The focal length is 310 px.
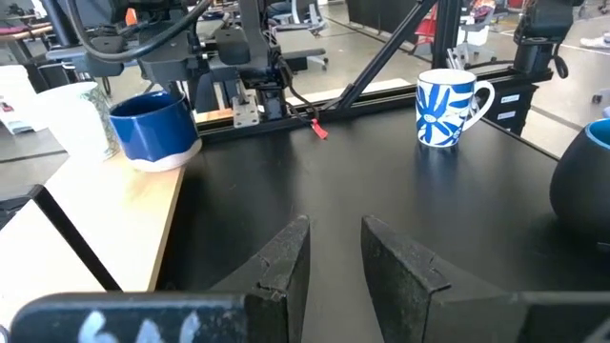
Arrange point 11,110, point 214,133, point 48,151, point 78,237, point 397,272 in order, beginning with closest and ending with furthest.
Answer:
point 397,272, point 78,237, point 214,133, point 48,151, point 11,110

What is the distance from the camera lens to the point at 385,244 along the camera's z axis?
0.08m

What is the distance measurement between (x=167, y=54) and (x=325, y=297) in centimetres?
29.5

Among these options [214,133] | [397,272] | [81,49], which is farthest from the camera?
[81,49]

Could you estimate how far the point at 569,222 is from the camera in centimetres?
30.5

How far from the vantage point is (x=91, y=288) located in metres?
0.27

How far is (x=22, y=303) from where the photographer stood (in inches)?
10.35

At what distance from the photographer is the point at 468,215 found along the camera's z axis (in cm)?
35.9

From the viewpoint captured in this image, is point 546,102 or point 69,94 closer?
point 69,94

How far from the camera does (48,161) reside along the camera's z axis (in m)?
2.69

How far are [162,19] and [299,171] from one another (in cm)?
26.3

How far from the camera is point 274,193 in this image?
435mm

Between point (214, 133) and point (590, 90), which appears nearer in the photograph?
point (214, 133)

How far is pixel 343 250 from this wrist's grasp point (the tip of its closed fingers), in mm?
236

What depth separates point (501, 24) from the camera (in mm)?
4153

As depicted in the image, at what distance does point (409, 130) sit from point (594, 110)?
2742 millimetres

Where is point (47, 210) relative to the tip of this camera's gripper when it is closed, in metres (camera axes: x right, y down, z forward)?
(-0.152, 0.000, 0.056)

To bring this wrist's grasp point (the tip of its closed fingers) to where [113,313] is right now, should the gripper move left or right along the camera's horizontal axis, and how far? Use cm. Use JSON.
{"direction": "left", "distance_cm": 3.3}

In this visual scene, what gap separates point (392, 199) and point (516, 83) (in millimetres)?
512

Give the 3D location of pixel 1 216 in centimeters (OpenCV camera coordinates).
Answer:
(-43.0, 5.9, 42.9)

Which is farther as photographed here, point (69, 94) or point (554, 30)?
point (554, 30)

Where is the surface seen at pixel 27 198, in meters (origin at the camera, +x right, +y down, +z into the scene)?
(-0.148, 0.013, 0.161)

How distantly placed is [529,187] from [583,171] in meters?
0.12

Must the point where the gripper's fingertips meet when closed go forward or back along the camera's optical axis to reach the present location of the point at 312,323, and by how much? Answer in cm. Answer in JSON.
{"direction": "forward", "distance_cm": 16.0}

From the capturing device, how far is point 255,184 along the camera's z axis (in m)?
0.46

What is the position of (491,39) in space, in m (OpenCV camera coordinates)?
(2.232, -1.643, 3.713)

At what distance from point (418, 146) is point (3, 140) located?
4.35 metres
